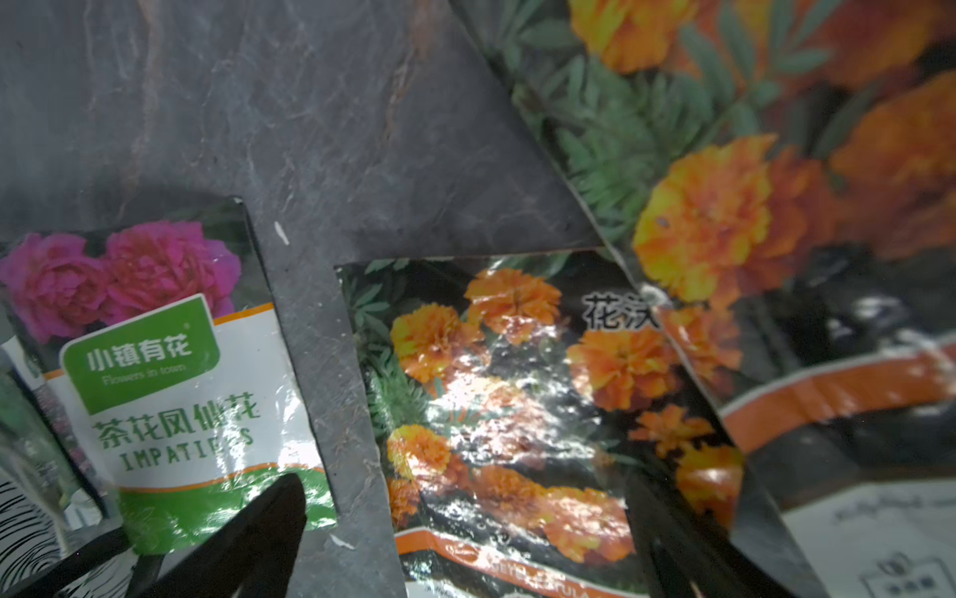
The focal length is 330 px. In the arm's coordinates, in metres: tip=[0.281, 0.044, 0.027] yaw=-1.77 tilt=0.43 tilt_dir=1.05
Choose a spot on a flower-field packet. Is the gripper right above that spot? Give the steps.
Flower-field packet: at (141, 310)
Spot straight below the gripper: (492, 443)
Gap right in the picture ≈ -0.146 m
Gap up in the picture ≈ 0.030 m
Picture right, in the arm's axes = (cos(yaw), sin(yaw)) = (cos(-1.77), sin(-1.77)) = (-0.198, -0.980)
Picture up, in the arm's axes = (-sin(yaw), cos(yaw)) = (0.980, -0.198)
Move = gap right × picture right + gap up × picture up = -0.146 × (-0.198, -0.980) + 0.030 × (0.980, -0.198) = (0.058, 0.137) m
Goal = tip + move = (0.281, 0.044) + (0.058, 0.137) = (0.339, 0.181) m
Distance to move = √(0.058² + 0.137²) = 0.149 m
Lined up (within 0.02 m)? 0.149 ≥ 0.02, so no
